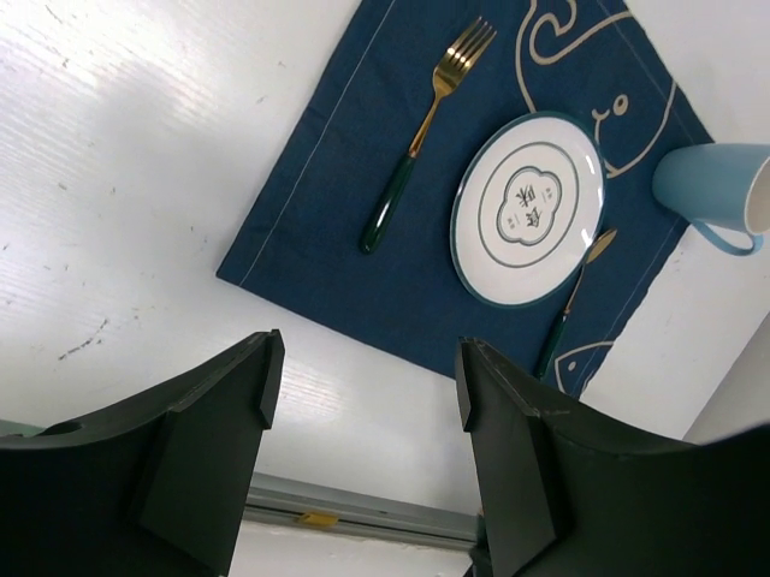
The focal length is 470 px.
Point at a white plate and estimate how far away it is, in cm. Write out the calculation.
Position in the image: (531, 197)
Edge pixels: (482, 300), (571, 121)
Size in the image = sqrt((571 - 482)**2 + (300 - 121)**2) = 200 px
Actual size ~ 17.7 cm
Distance = focal length * actual size / size in the image = 470 * 17.7 / 200 = 41.6 cm
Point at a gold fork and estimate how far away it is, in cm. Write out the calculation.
Position in the image: (466, 51)
Edge pixels: (359, 241), (482, 21)
Size in the image = sqrt((482 - 359)**2 + (241 - 21)**2) = 252 px
Actual size ~ 19.1 cm
Distance = focal length * actual size / size in the image = 470 * 19.1 / 252 = 35.6 cm
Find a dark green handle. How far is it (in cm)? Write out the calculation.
Position in the image: (378, 222)
Edge pixels: (363, 252), (411, 158)
Size in the image = sqrt((411 - 363)**2 + (252 - 158)**2) = 106 px
Actual size ~ 8.2 cm
Distance = focal length * actual size / size in the image = 470 * 8.2 / 106 = 36.4 cm
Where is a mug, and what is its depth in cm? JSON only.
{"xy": [715, 185], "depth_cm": 44.5}
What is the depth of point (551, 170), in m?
0.433
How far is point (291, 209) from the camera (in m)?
0.341
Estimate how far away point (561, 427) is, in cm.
7.6
